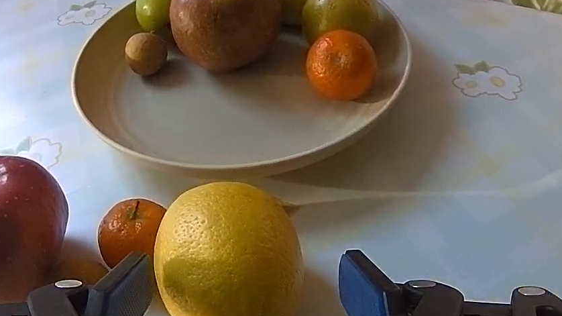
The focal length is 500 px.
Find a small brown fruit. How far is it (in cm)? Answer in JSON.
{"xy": [147, 54], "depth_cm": 29.4}
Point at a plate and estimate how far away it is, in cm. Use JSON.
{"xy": [149, 117], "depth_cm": 28.0}
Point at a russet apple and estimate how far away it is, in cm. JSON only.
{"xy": [226, 17], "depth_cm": 26.1}
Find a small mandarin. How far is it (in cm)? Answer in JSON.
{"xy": [130, 233], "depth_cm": 19.9}
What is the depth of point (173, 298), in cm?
16.1
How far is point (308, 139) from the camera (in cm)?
25.4
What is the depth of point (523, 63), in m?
0.292
